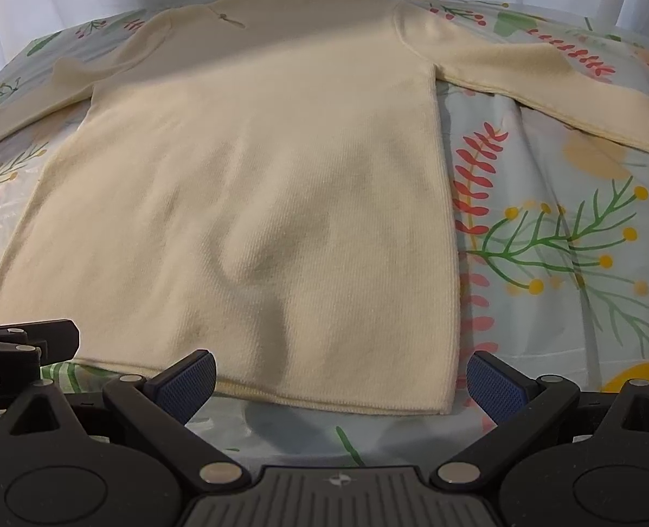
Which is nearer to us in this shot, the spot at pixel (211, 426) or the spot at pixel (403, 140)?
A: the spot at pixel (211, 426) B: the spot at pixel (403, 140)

A

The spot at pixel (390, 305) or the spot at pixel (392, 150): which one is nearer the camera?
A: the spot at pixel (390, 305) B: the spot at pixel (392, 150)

A

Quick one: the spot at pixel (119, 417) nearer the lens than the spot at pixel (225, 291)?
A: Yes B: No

A

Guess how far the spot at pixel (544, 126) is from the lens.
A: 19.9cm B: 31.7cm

B

